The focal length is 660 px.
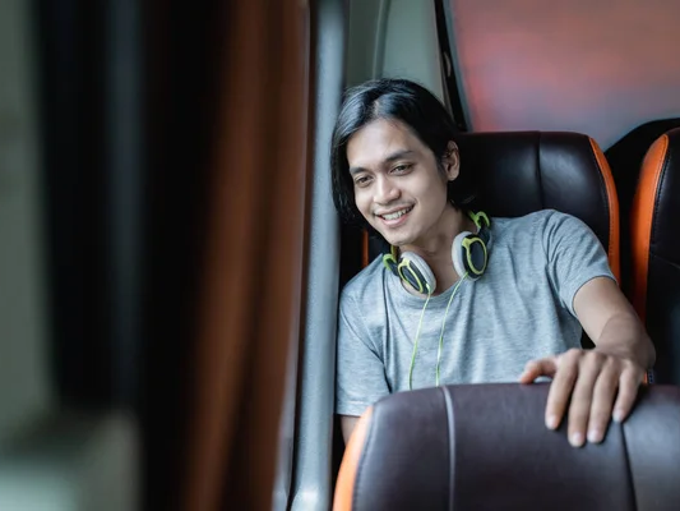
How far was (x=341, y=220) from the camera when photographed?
1.46 metres

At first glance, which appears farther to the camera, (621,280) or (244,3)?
(621,280)

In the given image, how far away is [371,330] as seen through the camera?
140 cm

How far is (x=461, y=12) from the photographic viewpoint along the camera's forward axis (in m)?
2.01

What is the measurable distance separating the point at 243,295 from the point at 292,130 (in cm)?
32

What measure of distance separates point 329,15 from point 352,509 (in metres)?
0.97

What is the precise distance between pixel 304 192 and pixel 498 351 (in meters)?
0.50

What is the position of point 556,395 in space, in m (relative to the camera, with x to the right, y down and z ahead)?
(0.25, 0.16, 0.78)

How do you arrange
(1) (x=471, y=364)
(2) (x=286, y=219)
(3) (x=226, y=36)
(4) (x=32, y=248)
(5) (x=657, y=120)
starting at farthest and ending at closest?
(5) (x=657, y=120), (1) (x=471, y=364), (2) (x=286, y=219), (3) (x=226, y=36), (4) (x=32, y=248)

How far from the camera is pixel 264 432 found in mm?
1071

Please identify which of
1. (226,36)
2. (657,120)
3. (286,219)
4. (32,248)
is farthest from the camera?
(657,120)

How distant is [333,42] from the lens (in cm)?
135

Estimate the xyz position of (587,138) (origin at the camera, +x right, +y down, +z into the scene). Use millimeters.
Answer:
(578, -273, 1566)

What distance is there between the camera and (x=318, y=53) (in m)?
1.35

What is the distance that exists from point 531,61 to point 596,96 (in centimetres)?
21

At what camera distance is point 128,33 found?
65cm

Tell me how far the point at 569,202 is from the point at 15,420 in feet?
4.20

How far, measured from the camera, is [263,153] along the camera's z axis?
103 centimetres

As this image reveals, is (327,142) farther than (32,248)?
Yes

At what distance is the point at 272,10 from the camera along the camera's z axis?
1024 millimetres

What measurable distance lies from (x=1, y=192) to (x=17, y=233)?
0.04 meters

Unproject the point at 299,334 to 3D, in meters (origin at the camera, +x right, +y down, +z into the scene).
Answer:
(-0.08, 0.16, 1.34)

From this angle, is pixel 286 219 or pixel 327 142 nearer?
pixel 286 219
